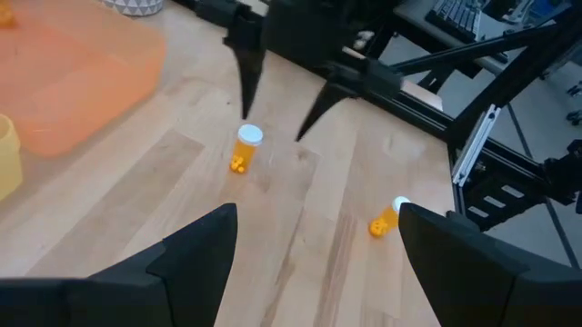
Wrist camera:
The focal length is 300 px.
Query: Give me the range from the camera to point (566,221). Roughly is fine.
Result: 219 centimeters from the camera.
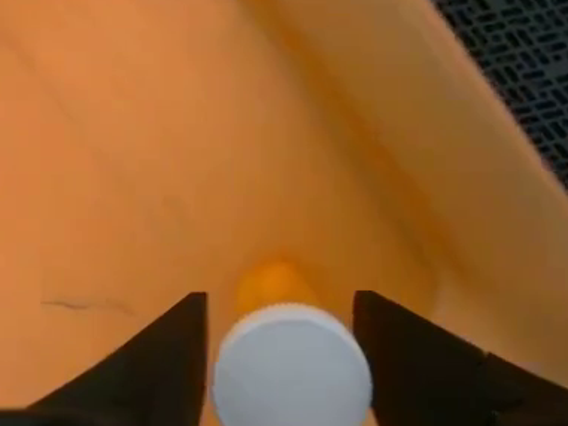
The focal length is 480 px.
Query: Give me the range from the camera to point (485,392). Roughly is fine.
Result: 6 centimeters from the camera.
